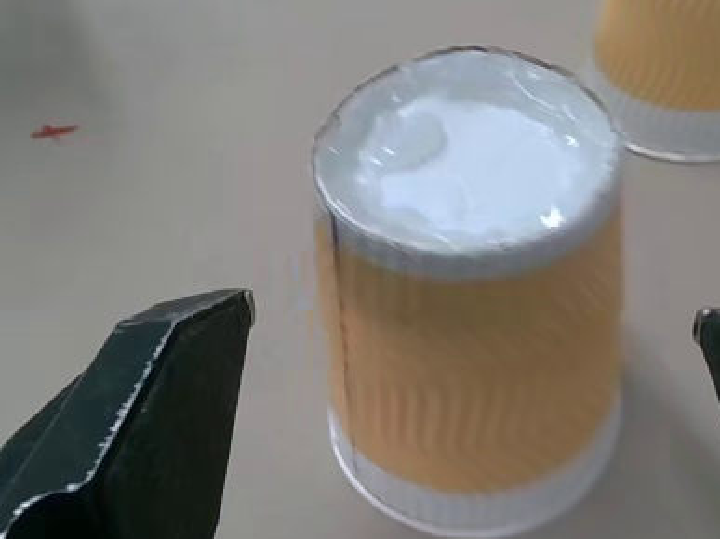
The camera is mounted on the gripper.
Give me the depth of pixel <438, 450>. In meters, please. ~0.147 m.
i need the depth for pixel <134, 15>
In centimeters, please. ~32.8 cm.
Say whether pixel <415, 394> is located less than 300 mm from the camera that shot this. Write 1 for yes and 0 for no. 1
